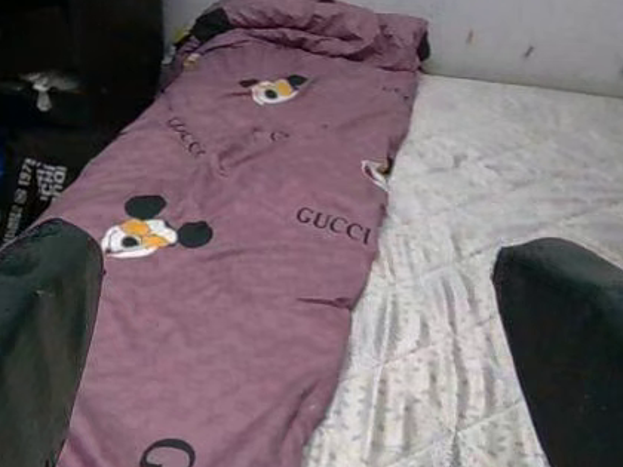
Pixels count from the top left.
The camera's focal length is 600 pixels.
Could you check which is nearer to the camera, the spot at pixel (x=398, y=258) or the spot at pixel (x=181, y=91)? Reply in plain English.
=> The spot at pixel (x=398, y=258) sits closer.
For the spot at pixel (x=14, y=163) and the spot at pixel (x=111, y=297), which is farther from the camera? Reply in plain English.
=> It's the spot at pixel (x=14, y=163).
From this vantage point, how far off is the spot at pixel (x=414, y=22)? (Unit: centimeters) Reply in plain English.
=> It's roughly 120.2 centimetres from the lens.
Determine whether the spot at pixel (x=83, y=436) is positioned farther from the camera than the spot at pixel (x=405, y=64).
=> Nope
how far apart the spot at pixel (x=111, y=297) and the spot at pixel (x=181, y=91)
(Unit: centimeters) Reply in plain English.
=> Looks like 54.2 centimetres.
